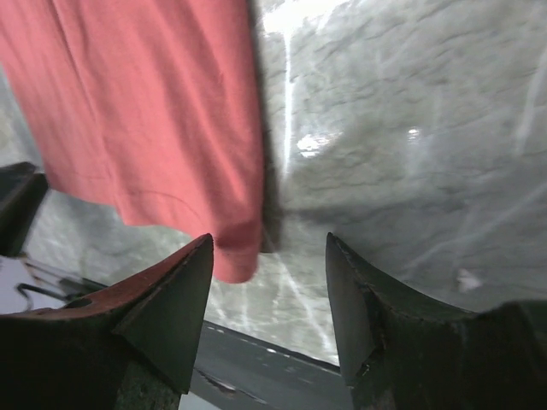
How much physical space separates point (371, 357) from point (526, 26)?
0.087 meters

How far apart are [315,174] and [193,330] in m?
0.075

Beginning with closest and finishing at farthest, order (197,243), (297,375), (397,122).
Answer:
(397,122) → (197,243) → (297,375)

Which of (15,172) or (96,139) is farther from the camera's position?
(15,172)

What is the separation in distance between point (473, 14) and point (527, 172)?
0.150 feet

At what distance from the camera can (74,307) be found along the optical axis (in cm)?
7.4

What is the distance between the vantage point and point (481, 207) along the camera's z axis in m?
0.106

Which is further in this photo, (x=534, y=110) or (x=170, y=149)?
(x=170, y=149)

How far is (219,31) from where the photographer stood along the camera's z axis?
4.94 inches

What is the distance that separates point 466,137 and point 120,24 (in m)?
0.156

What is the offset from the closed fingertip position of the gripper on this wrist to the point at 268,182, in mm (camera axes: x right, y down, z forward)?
(0, -28, 7)

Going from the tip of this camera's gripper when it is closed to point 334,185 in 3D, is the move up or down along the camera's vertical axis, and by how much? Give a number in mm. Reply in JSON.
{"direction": "up", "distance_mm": 25}

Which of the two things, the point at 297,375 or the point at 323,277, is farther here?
the point at 297,375

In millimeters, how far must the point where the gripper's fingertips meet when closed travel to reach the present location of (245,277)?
39

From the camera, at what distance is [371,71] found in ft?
0.349

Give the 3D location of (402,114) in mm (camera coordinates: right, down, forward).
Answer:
(39, -28, 107)

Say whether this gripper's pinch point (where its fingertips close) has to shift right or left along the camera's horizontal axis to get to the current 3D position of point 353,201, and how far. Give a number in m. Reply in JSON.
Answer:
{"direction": "right", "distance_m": 0.034}

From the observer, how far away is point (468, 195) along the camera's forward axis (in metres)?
0.106

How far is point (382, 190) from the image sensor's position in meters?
0.124

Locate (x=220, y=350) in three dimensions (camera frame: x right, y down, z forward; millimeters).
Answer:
(-49, 121, 274)

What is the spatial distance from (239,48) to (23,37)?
185 mm

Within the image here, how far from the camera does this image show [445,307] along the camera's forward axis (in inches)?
2.92

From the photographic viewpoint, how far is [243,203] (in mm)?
158

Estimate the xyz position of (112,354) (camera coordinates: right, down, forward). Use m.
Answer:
(-0.032, 0.028, 0.063)

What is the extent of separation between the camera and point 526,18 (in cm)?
8.0

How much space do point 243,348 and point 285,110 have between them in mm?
188

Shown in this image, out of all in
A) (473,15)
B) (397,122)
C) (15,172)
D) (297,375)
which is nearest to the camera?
(473,15)
